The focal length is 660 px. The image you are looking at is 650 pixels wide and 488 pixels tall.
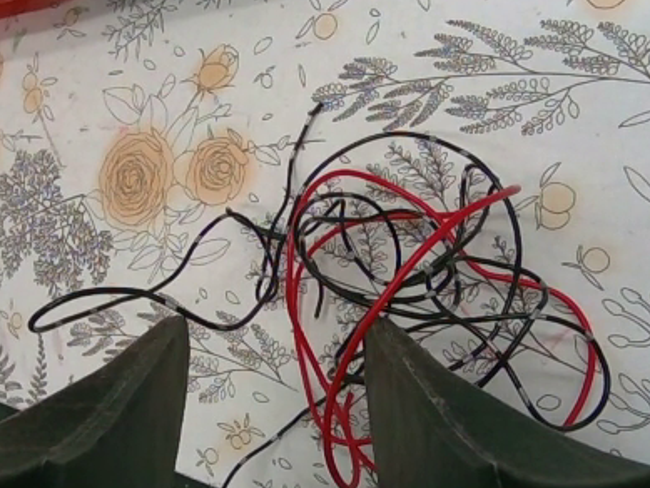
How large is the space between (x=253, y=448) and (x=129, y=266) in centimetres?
8.9

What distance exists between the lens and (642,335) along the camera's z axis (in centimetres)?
17.8

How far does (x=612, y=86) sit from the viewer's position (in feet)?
0.613

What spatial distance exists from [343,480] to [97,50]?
0.668 feet

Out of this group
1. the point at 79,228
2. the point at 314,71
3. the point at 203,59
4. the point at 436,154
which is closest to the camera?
the point at 436,154

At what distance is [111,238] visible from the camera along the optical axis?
0.266 metres

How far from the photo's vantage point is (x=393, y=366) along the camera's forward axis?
11.2 centimetres

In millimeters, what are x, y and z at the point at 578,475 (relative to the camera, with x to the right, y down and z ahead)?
(25, 23, 65)

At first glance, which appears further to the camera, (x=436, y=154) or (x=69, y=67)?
(x=69, y=67)

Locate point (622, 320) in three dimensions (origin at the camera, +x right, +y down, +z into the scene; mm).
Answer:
(79, 20, 180)

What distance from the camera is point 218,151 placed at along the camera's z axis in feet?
0.806

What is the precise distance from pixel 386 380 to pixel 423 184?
0.102 m

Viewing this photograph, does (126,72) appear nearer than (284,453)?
No

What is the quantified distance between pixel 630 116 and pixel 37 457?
6.77 inches

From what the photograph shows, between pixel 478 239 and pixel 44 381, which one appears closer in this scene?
pixel 478 239

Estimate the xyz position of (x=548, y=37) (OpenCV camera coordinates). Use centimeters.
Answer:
(6.5, -6.0, 19.6)

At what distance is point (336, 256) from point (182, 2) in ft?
0.410

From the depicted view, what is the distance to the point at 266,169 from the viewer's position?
23.5 centimetres

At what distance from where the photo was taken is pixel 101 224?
10.61 inches

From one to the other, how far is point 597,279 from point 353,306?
7.3 cm

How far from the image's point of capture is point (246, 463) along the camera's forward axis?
0.228m

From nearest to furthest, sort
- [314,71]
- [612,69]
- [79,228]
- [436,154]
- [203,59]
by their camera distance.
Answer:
[612,69], [436,154], [314,71], [203,59], [79,228]

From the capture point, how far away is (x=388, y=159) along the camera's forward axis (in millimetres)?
215
